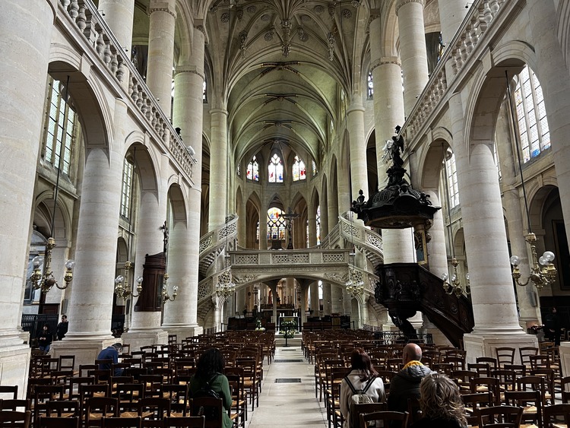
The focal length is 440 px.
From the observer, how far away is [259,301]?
4206cm

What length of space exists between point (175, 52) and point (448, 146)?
1504 cm

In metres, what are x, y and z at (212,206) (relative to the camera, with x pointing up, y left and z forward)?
(0.47, 4.50, 27.12)

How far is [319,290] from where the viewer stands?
4294 centimetres

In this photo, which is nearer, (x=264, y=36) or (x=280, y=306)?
(x=264, y=36)

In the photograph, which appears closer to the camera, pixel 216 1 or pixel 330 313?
pixel 216 1

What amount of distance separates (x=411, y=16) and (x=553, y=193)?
9237 millimetres

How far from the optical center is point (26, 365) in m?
5.73

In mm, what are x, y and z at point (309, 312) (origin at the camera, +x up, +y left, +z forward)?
(-7823, -1956, 34656)

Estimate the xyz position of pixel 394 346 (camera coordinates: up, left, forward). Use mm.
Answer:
(-2882, -2377, 9539)

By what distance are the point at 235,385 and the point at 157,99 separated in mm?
11014

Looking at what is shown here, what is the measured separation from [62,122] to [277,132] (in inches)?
1023

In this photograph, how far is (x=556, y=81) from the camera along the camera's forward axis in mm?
5723

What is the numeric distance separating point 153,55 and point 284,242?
33.4 metres

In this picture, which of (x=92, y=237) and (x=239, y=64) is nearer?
(x=92, y=237)

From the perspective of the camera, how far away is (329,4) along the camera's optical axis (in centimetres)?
2512

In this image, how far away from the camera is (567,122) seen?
5516 millimetres

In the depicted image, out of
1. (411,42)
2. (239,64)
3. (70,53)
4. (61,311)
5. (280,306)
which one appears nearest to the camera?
(70,53)

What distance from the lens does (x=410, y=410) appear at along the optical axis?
3.34 meters

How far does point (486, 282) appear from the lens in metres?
8.66

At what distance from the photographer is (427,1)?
21.2 m

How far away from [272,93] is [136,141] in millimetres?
25793

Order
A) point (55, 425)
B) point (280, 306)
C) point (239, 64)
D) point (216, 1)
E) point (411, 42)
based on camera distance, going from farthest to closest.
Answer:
point (280, 306), point (239, 64), point (216, 1), point (411, 42), point (55, 425)
